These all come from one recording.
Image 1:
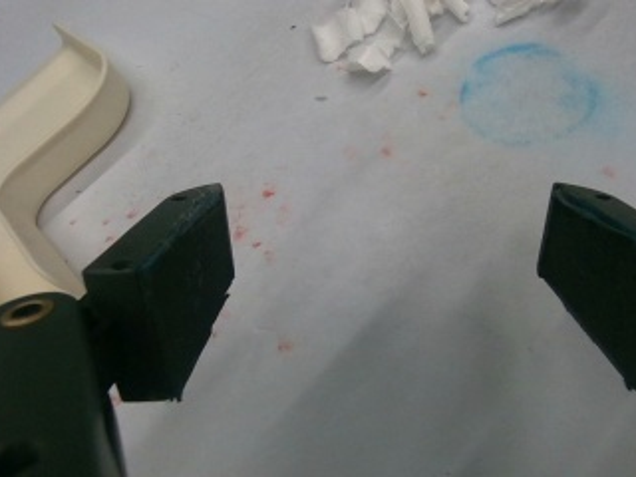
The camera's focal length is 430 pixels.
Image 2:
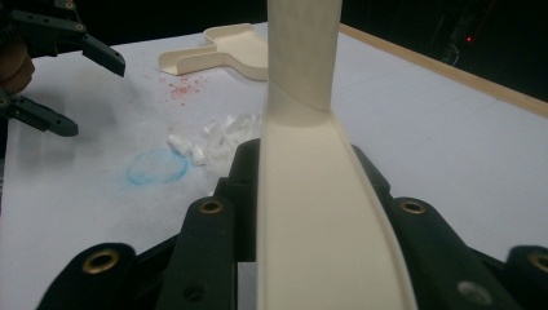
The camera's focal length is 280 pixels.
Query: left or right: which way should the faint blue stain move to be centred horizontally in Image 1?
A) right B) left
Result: B
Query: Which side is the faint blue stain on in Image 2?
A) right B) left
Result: B
